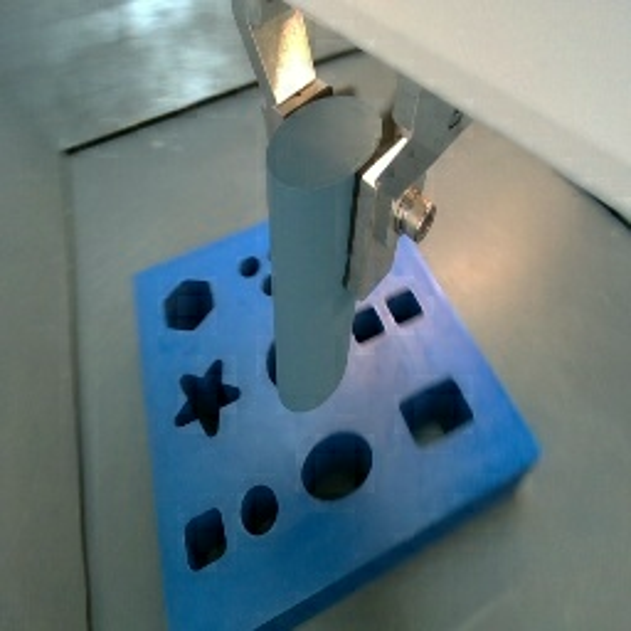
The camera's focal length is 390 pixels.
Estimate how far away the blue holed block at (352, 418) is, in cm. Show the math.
Real size ≈ 23.8 cm
Endpoints: (151, 439), (512, 402)
Apparent size = √((512 − 151)² + (439 − 402)²) = 363 px
Depth = focal length × real size ÷ apparent size = 390 × 23.8 ÷ 363 = 25.6 cm
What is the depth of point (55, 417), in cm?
30.2
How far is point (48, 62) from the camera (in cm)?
48.3
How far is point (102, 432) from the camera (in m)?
0.312
